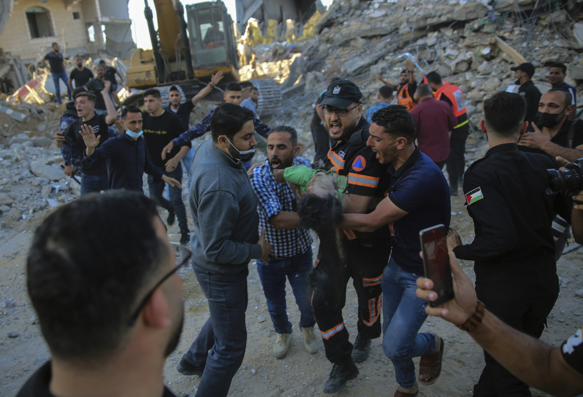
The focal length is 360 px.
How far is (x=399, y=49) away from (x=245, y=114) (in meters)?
10.3

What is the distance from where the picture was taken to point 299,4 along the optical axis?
4.03 meters

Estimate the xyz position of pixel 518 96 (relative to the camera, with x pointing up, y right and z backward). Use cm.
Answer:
(62, 139, -223)

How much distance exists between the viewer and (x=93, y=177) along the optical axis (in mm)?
4801

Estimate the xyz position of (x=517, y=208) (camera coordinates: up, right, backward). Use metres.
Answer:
(-0.06, 1.29, -2.08)

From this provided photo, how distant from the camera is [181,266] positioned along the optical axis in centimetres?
125

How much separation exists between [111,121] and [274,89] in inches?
272

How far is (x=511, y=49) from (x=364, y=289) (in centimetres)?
890

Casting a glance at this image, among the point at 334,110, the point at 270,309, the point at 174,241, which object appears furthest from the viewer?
the point at 174,241

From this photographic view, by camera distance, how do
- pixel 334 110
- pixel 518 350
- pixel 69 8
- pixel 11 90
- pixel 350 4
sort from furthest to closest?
1. pixel 69 8
2. pixel 11 90
3. pixel 350 4
4. pixel 334 110
5. pixel 518 350

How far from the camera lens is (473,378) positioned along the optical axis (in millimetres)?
2893

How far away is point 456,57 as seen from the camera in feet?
32.7

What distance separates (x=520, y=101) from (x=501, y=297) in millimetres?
1177

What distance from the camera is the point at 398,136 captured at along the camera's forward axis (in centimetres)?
235

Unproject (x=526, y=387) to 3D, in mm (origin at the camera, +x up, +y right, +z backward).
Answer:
(-1038, 1293, -2002)

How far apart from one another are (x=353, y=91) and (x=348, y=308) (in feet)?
7.86

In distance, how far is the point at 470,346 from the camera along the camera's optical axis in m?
3.28

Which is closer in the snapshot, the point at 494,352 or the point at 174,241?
the point at 494,352

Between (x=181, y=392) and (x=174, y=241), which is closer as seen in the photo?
(x=181, y=392)

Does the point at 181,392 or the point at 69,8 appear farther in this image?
the point at 69,8

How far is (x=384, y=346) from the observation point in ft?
8.00

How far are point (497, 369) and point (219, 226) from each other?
1796mm

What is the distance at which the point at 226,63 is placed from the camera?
1097cm
